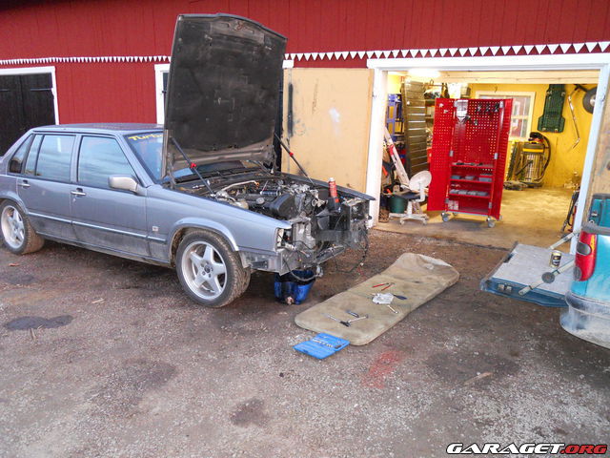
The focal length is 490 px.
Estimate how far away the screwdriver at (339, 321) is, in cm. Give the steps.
Edge pixels: (326, 315), (351, 324)
Physical size parallel to the image plane ≈ 20.1 cm
Size in pixels = sqrt((351 - 326)^2 + (324 - 315)^2) = 27 px
Distance = focal length * physical size / size in pixels = 490 * 20.1 / 27 = 364.8 cm
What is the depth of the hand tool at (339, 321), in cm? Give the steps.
Edge pixels: (326, 315), (350, 324)
Physical size parallel to the image plane ≈ 19.9 cm
Size in pixels = sqrt((350 - 326)^2 + (324 - 315)^2) = 26 px
Distance = focal length * physical size / size in pixels = 490 * 19.9 / 26 = 375.0 cm
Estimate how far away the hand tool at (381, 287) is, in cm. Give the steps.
Edge pixels: (372, 287), (393, 284)
Physical size parallel to the image plane ≈ 19.7 cm
Size in pixels = sqrt((393 - 372)^2 + (287 - 284)^2) = 21 px
Distance = focal length * physical size / size in pixels = 490 * 19.7 / 21 = 459.7 cm
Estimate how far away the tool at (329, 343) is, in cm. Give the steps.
Edge pixels: (312, 340), (347, 342)
Physical size parallel to the image plane ≈ 24.4 cm
Size in pixels = sqrt((347 - 312)^2 + (342 - 340)^2) = 35 px
Distance = focal length * physical size / size in pixels = 490 * 24.4 / 35 = 341.6 cm
